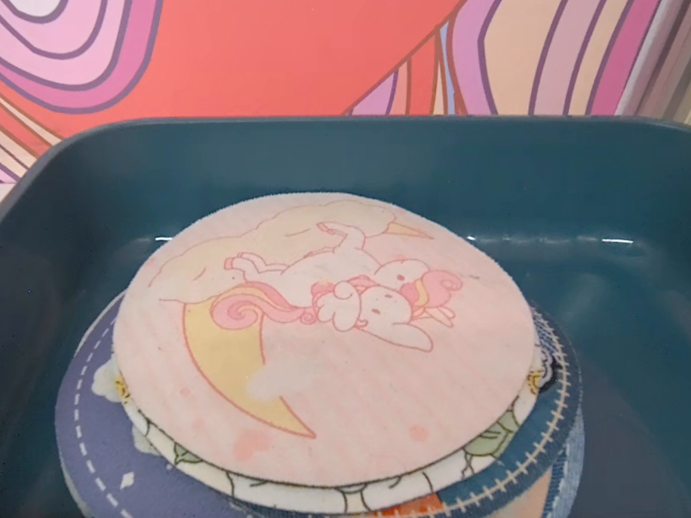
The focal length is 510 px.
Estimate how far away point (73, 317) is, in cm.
25.7
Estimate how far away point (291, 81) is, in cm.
38.7
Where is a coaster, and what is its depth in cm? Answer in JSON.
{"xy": [325, 336], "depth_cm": 20.5}
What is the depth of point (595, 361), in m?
0.245
